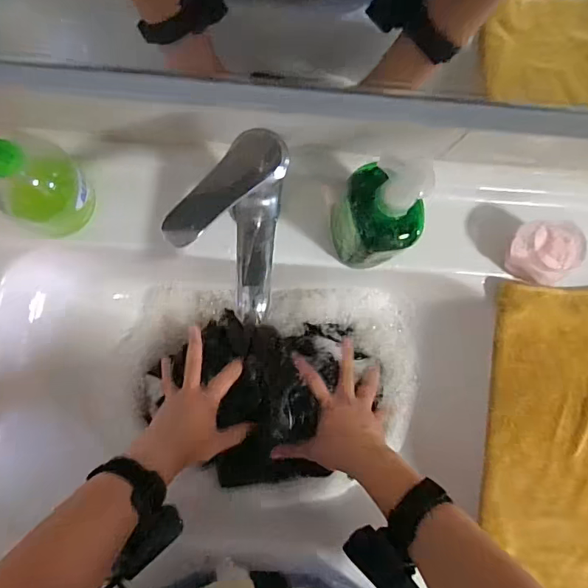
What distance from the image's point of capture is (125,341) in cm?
58.0

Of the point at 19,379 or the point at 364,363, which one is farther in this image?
the point at 364,363

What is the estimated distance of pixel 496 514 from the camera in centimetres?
50.9

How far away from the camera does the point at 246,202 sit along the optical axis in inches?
15.59

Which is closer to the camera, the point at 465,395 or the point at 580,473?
the point at 580,473

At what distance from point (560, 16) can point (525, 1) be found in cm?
4.4

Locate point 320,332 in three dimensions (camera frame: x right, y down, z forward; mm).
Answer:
(30, 49, 600)

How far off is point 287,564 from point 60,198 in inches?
16.78

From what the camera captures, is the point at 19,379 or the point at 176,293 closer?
the point at 19,379

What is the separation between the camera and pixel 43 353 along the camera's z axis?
0.521 metres

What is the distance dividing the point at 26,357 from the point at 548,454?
0.583 meters

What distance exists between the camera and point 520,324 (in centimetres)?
52.7

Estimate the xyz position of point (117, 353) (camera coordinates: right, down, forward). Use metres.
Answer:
(-0.230, 0.077, 0.575)

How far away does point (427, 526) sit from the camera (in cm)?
41.1

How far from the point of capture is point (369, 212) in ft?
1.377

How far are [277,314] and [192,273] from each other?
127 mm

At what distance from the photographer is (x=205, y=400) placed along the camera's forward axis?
0.518 metres

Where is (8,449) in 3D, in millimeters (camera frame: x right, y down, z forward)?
(-321, 174, 491)

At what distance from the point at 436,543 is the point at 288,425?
18.3 centimetres

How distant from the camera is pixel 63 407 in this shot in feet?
1.753

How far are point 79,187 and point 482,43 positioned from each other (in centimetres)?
49.2
